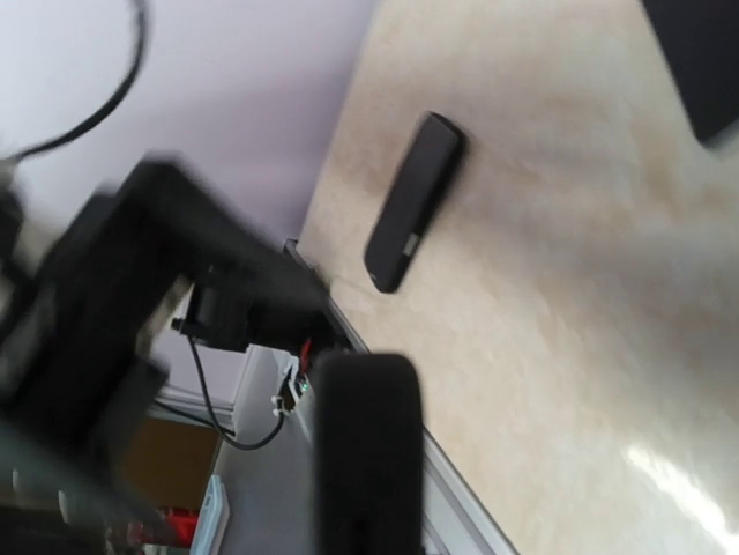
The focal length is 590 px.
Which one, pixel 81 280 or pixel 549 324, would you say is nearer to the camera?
pixel 81 280

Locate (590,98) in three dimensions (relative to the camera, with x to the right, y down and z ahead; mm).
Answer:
(133, -105, 326)

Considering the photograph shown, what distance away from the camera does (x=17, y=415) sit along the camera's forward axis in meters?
0.193

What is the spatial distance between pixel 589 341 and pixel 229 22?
631 millimetres

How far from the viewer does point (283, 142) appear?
790mm

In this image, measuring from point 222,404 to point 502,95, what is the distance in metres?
0.672

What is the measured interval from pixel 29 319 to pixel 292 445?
46.1 centimetres

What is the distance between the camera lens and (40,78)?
665mm

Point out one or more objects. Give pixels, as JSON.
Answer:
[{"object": "dark bar", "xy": [370, 451]}]

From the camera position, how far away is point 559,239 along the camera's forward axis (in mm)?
328

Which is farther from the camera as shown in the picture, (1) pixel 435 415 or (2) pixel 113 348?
(1) pixel 435 415

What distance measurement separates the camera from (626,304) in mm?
273

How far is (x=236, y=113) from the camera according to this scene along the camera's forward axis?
2.493 ft

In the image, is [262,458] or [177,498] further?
[177,498]

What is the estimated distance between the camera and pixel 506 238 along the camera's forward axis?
0.375 m

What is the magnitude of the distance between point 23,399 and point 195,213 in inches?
3.67

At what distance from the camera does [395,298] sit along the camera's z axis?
49.8 cm

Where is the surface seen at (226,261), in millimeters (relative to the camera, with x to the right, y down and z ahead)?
(-52, -6, 219)
